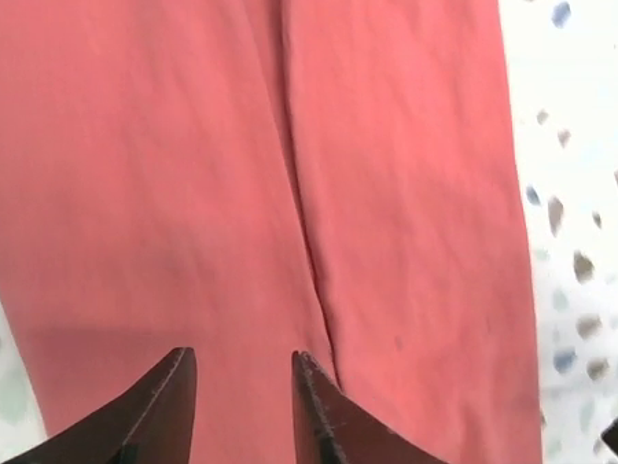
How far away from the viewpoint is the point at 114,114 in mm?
195

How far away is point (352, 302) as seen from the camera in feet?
0.82

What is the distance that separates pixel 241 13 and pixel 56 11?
68 mm

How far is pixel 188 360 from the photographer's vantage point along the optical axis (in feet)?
0.44

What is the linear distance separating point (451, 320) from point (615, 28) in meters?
0.19

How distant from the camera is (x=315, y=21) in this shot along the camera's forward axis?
0.23m

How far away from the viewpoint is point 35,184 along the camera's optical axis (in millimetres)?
184

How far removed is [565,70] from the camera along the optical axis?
301 millimetres

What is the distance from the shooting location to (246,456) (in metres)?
0.23

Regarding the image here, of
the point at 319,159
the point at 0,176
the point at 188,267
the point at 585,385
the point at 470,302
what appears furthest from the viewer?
the point at 585,385

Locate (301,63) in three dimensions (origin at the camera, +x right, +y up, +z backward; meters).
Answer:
(-0.004, 0.069, -0.228)

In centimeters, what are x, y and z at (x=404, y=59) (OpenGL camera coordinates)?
(4.3, 7.8, -25.2)

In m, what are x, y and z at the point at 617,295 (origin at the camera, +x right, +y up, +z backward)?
(0.190, -0.040, -0.340)

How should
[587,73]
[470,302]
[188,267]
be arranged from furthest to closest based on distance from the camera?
[587,73] → [470,302] → [188,267]

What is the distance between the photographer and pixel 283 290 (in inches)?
9.17

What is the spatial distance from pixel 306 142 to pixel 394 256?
70 millimetres

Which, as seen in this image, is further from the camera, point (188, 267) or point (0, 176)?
point (188, 267)

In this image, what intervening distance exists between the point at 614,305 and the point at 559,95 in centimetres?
13.7

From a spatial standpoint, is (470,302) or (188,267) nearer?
(188,267)

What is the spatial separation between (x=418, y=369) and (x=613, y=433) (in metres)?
0.09

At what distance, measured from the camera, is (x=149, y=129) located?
201 millimetres

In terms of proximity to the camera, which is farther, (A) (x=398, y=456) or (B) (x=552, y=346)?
(B) (x=552, y=346)

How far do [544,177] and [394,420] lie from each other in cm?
15.4
